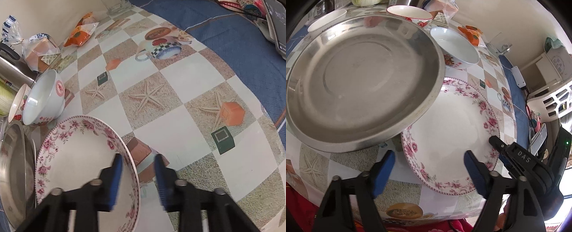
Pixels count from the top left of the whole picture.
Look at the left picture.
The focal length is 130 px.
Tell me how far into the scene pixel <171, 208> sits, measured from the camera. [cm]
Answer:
6.4 cm
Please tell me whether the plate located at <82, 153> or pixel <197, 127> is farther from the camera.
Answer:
The plate located at <82, 153>
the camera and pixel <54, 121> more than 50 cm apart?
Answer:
Nope
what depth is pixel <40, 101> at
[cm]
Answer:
21.7 cm
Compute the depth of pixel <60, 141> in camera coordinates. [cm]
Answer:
17.3 cm
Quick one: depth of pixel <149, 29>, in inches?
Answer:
9.1 in
